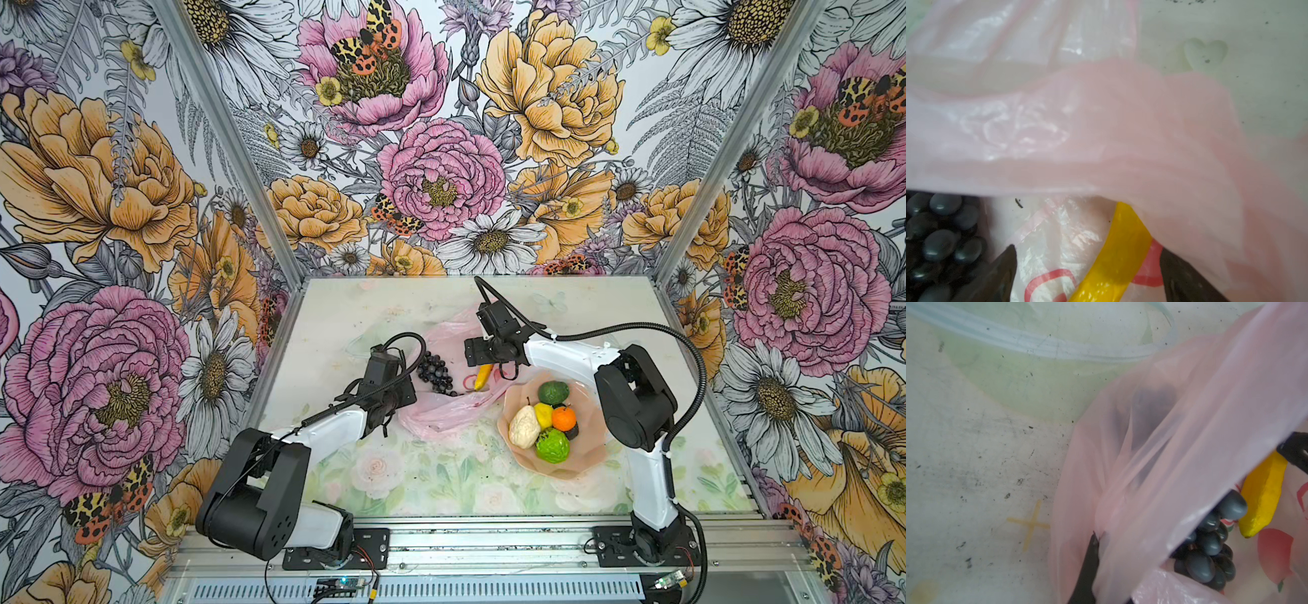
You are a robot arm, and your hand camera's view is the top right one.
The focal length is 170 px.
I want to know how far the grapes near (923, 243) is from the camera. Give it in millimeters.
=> 101
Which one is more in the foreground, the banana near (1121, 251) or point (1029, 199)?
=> banana near (1121, 251)
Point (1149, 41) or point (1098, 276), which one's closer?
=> point (1098, 276)
